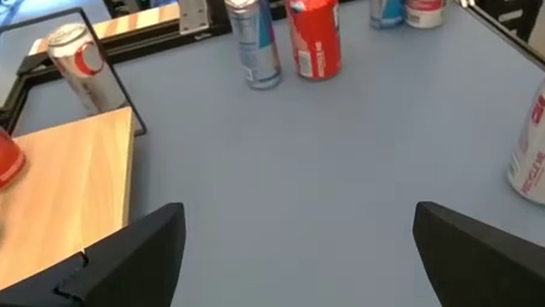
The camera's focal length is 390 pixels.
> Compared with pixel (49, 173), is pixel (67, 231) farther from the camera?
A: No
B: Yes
A
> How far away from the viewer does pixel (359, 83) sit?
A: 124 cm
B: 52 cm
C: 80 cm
B
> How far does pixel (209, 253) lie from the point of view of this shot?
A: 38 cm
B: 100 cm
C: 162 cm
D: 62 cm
A
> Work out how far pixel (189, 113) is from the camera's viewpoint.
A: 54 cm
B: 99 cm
A
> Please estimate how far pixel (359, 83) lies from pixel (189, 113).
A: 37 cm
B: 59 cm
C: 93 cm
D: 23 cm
D
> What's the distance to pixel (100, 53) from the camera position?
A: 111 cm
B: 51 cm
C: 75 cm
B
